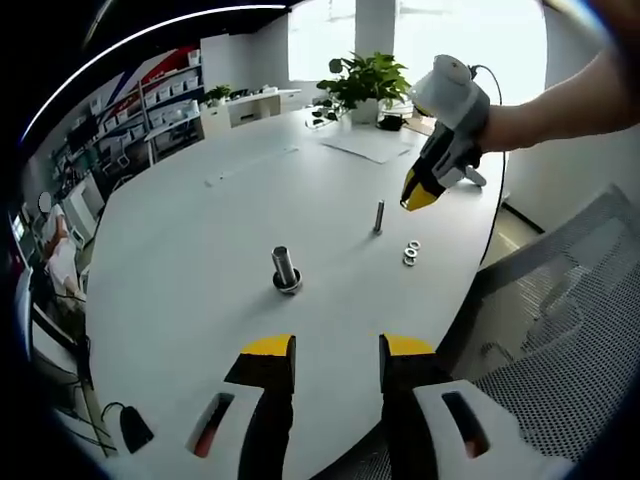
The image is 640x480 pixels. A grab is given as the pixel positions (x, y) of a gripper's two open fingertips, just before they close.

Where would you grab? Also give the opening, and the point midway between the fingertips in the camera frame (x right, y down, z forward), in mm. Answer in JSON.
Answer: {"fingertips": [[261, 277], [307, 261]], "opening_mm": 59, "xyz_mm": [-59, 32, 246]}

